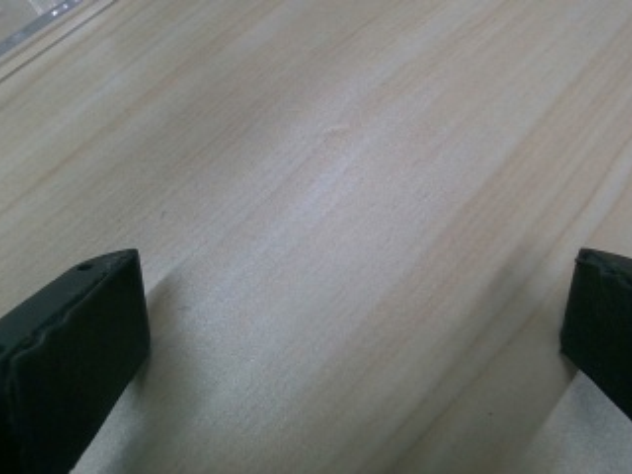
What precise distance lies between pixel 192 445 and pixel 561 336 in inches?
3.31

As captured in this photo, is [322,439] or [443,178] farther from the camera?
[443,178]

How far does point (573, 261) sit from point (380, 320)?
0.05 meters

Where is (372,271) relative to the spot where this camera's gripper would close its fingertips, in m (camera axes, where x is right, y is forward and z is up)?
(0.005, -0.011, -0.001)

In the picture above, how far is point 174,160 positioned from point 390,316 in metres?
0.07

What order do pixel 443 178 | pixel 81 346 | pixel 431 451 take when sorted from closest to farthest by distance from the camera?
pixel 81 346 → pixel 431 451 → pixel 443 178

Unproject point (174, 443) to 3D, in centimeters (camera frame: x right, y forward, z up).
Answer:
(-3.0, 8.9, -4.3)

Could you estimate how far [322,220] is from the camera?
0.11 metres

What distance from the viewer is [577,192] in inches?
4.35

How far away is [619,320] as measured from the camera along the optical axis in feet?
0.23

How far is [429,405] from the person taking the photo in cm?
9.2

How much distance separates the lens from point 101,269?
0.07m

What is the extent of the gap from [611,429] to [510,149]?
7.0 cm

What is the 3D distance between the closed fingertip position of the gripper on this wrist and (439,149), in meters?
0.04

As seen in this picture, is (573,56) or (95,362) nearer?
(95,362)

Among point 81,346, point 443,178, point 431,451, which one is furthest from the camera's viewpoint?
point 443,178

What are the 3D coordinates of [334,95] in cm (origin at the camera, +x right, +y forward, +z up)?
(0.5, 12.0, 4.0)

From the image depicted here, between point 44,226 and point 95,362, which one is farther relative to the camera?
point 44,226

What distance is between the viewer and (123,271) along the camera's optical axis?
7.7cm

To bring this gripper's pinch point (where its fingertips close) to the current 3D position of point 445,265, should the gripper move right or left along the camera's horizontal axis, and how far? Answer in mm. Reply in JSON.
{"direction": "right", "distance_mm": 22}

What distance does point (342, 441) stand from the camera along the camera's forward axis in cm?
8.9

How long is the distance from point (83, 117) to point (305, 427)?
0.326 feet

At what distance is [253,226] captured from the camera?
106 millimetres

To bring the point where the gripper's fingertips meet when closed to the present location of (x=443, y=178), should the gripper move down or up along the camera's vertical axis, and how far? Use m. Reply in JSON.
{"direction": "up", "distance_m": 0.023}

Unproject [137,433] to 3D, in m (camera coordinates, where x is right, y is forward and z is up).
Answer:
(-0.038, 0.089, -0.041)

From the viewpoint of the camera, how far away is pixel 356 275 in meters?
0.10

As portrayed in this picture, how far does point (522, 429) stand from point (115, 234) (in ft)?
0.34
